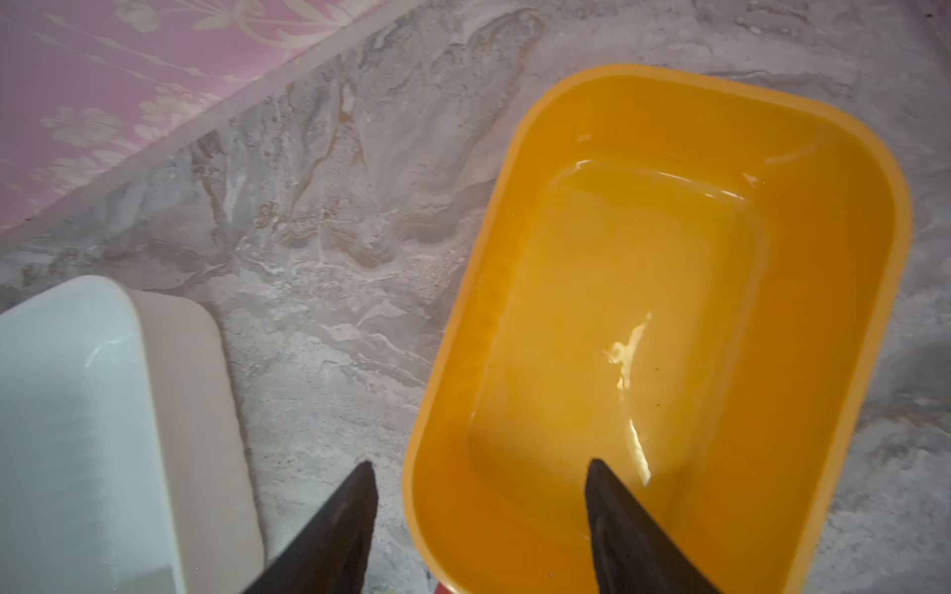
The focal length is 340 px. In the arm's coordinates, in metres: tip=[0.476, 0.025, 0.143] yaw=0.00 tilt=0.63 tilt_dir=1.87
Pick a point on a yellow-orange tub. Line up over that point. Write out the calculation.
Yellow-orange tub: at (669, 287)
Going straight down, the gripper lands at: (515, 401)
Offset right in the image ≈ 0.094 m
Offset up in the image ≈ 0.066 m
Image right, in the arm's axes = (cos(yaw), sin(yaw)) = (cos(0.00), sin(0.00)) = (1.000, 0.000)
Image up, in the arm's axes = (-sin(yaw), cos(yaw)) = (0.000, 1.000)
Move = offset right × image right + offset up × image up = 0.094 × (1.000, 0.000) + 0.066 × (0.000, 1.000) = (0.094, 0.066) m
Goal = tip + move = (0.476, 0.025) + (0.094, 0.066) = (0.570, 0.091) m
Distance to move = √(0.094² + 0.066²) = 0.115 m
Lined up already (within 0.02 m)? 0.115 ≥ 0.02, so no
